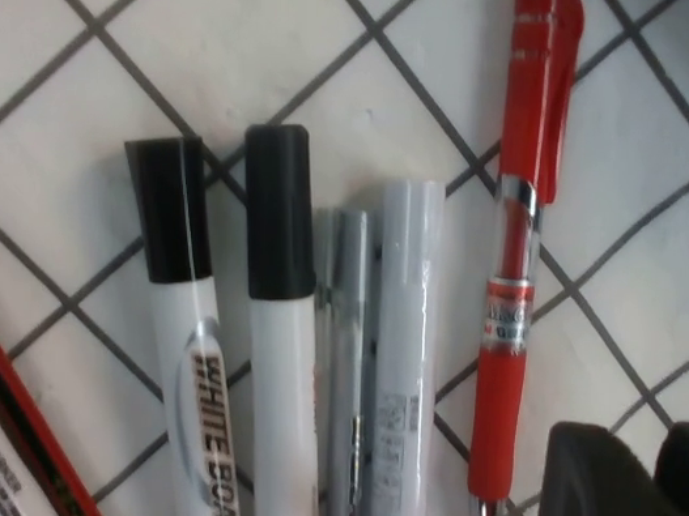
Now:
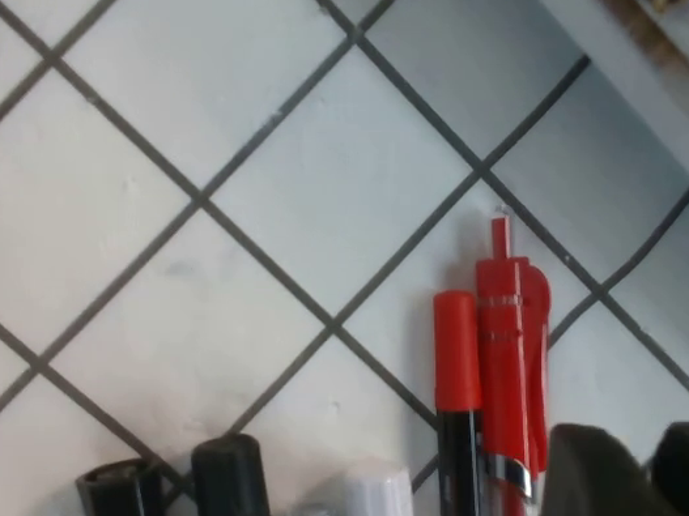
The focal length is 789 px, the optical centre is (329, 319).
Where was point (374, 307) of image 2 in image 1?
[416, 16]
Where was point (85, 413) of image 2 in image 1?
[135, 85]
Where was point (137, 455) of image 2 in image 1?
[180, 134]
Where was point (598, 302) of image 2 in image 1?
[629, 40]
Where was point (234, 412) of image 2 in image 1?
[274, 105]
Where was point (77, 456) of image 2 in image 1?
[125, 126]
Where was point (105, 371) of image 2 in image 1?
[155, 46]
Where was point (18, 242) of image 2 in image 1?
out of view
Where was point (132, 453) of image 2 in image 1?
[175, 132]
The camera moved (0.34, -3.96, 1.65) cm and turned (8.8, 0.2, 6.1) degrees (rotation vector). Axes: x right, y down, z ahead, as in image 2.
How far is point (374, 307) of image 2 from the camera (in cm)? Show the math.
In image 1: (416, 16)
Lens distortion: small
Without the rotation = (416, 16) rotated by (-8.8, -0.2, -6.1) degrees = (384, 141)
Parallax in y = 141 − 307 = -166 px
Pixels from centre = 141 − 319 = -178 px
Depth = (focal length × move down − pixels from centre × move ahead) / parallax = (789 × (-3.96) − (-178) × 1.65) / (-166) = (-3124.44 − (-293.7)) / (-166) = -2830.74 / (-166) = 17.1 cm
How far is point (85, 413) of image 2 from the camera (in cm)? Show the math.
In image 1: (135, 85)
Lens distortion: small
Without the rotation = (135, 85) rotated by (-8.8, -0.2, -6.1) degrees = (121, 233)
Parallax in y = 233 − 413 = -180 px
Pixels from centre = 233 − 319 = -86 px
Depth = (focal length × move down − pixels from centre × move ahead) / parallax = (789 × (-3.96) − (-86) × 1.65) / (-180) = (-3124.44 − (-141.9)) / (-180) = -2982.54 / (-180) = 16.6 cm
